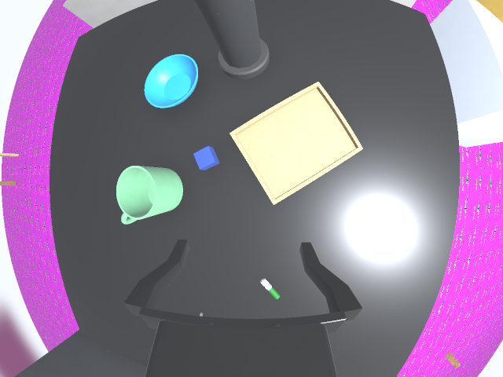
### How far to the side of the end effector does the bowl @ (171, 81) lie?
14 centimetres to the left.

### Which way is the battery @ (269, 288) from the fingertips, left or right, and how far?
4 centimetres to the right.

### am i left of the cube @ (206, 158)
Answer yes or no.
No.

### Report the distance the cube @ (206, 158) lies ahead of the fingertips along the gripper's heading.
17 centimetres.

### how far to strafe and how far to raise or lower to aim at the tray @ (296, 141)
8 centimetres to the right, 3 centimetres up.

### Does the mug @ (142, 192) lie left or right of the jaws?
Left.

### Is the target, point (365, 248), left or right of where the fingers are?
Right.

### For the fingers to point straight at point (115, 277), how much horizontal and vertical travel is needed?
30 centimetres to the left, 24 centimetres down.

